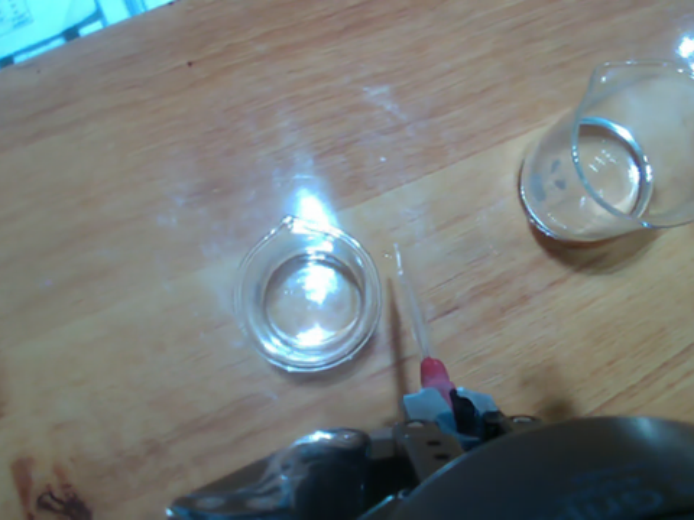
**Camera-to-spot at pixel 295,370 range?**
about 15.6 in

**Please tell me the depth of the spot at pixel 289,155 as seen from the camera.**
about 16.1 in

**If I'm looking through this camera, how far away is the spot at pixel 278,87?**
about 16.3 in

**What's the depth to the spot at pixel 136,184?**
about 15.9 in

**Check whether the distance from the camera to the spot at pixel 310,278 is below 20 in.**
yes

